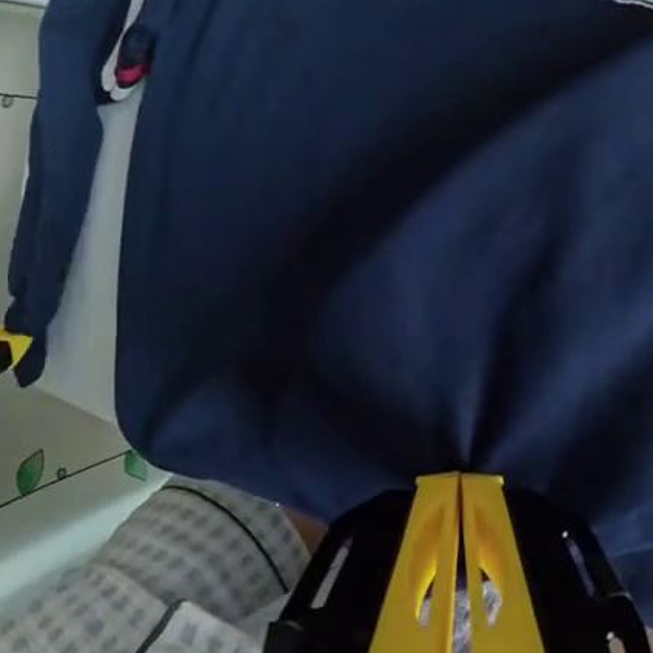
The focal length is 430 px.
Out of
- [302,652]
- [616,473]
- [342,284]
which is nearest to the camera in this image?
[302,652]

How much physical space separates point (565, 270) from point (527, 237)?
16 millimetres

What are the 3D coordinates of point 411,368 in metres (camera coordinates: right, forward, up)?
(0.029, 0.146, -0.014)

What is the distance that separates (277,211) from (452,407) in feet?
0.364

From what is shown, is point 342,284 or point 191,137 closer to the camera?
point 342,284

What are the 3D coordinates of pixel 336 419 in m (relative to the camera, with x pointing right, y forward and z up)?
(0.003, 0.165, -0.035)

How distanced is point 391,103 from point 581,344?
0.115 m

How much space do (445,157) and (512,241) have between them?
0.039 m

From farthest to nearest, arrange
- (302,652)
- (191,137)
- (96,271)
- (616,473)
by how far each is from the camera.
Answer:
(96,271), (191,137), (616,473), (302,652)

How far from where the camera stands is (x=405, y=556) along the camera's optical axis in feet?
0.259

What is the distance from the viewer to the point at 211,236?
21.2 cm

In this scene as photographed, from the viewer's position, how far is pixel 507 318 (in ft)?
0.428

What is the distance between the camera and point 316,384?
171 mm

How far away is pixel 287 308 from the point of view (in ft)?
0.601

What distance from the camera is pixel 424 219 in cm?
14.3

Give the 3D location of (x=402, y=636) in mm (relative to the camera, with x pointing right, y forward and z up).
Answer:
(11, 59, -52)

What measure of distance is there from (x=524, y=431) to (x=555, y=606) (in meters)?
0.076

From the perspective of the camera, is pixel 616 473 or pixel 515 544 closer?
pixel 515 544

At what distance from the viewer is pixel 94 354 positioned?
1.052 feet

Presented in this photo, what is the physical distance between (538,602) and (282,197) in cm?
17.5

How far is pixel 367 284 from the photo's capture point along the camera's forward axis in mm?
153

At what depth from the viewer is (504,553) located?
0.242 ft

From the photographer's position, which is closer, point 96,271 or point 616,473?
point 616,473
